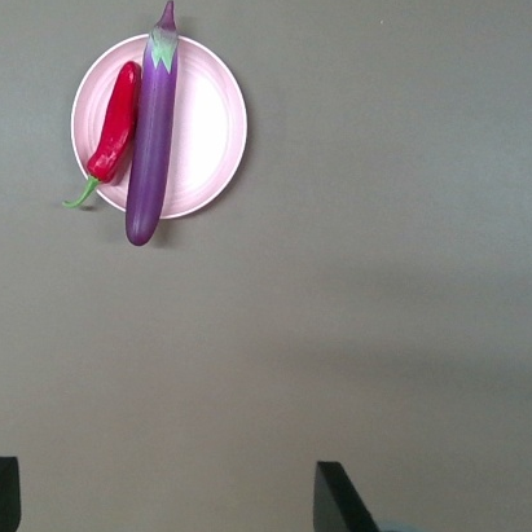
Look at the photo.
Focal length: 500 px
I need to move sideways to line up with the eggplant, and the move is 34 mm to the left.
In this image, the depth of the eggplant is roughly 517 mm.
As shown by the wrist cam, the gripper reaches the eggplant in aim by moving up.
